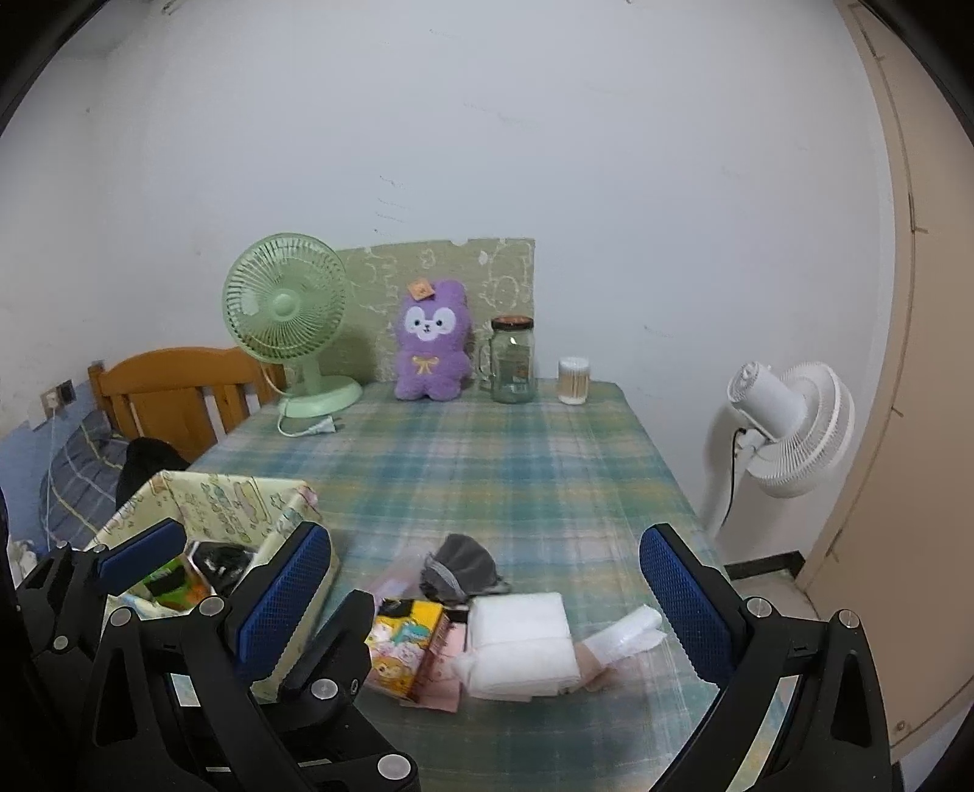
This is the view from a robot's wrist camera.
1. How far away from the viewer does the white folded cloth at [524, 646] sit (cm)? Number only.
21.4
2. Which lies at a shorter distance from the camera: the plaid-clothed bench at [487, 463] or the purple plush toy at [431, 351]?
plaid-clothed bench
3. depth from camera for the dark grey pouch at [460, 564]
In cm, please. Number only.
27.7
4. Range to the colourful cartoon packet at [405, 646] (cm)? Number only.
21.1
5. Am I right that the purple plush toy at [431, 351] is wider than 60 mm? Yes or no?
Yes.
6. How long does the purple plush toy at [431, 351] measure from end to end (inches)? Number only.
8.4
